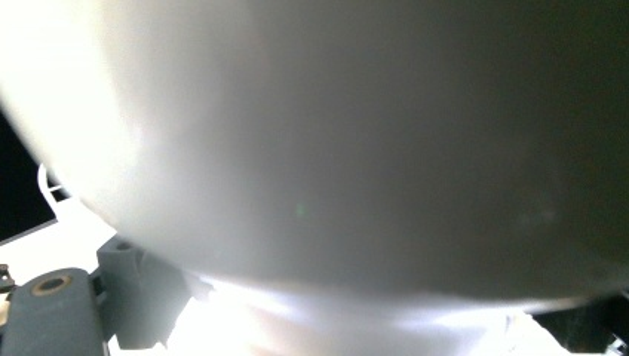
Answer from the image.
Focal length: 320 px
From the camera's point of view, which is nearer: pixel <20, 257> or pixel <112, 297>?
pixel <112, 297>
Does pixel <58, 251> fall at a range of less than 1000 millimetres from the camera? Write 1 for yes and 0 for no.
1
distance pixel <30, 276> and pixel <20, 257>
Answer in mm. Number only.
57
For the log: distance between pixel <112, 297> and pixel <58, 251> in mm? Number only.
567
Pixel <30, 276> — depth in mm? Number only.
460
